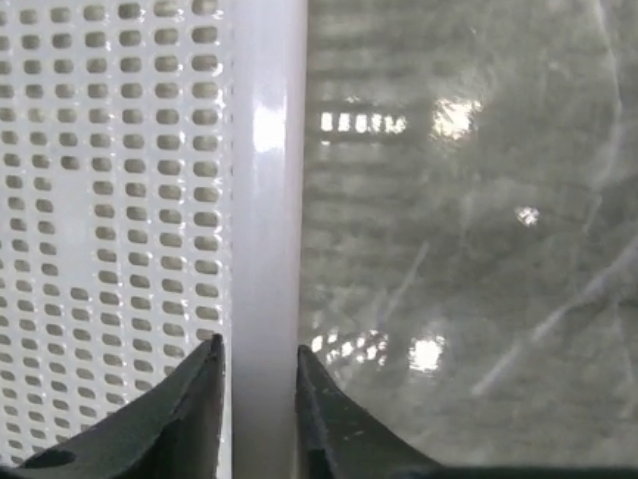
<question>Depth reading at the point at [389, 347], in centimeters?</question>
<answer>Its depth is about 21.6 centimetres.</answer>
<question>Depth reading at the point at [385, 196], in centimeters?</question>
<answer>Its depth is about 20.8 centimetres.</answer>
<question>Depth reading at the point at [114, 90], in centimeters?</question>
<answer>Its depth is about 22.4 centimetres.</answer>
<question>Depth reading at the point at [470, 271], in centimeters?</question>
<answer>Its depth is about 20.3 centimetres.</answer>
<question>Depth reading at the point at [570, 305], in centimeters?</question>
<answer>Its depth is about 19.5 centimetres.</answer>
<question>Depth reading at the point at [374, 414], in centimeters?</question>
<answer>Its depth is about 22.2 centimetres.</answer>
